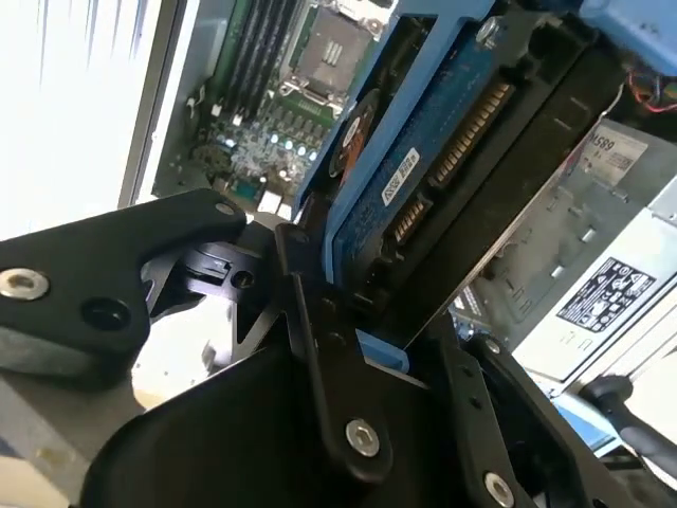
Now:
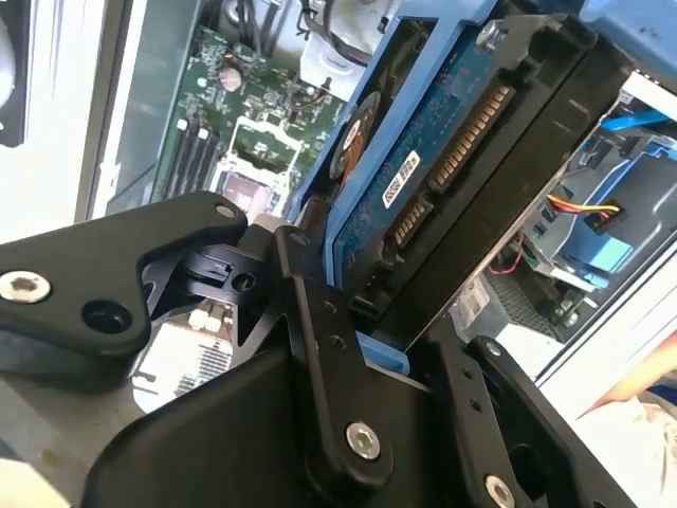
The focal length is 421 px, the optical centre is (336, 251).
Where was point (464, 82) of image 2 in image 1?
moved
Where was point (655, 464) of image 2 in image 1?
out of view
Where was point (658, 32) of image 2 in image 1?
moved
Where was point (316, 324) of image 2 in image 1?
on the gripper
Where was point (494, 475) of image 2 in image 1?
on the gripper
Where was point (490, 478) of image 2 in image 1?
on the gripper
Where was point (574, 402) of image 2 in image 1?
[668, 333]
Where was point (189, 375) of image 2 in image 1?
hidden
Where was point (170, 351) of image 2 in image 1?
hidden
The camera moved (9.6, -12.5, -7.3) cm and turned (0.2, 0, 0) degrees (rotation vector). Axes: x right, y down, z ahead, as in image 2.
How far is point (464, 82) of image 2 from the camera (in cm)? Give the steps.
Same point in image 1: it moved, so can't triangulate
Estimated depth ≈ 9.4 cm
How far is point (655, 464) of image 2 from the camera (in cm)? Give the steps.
Same point in image 1: out of view, so can't triangulate
Estimated depth ≈ 79.7 cm
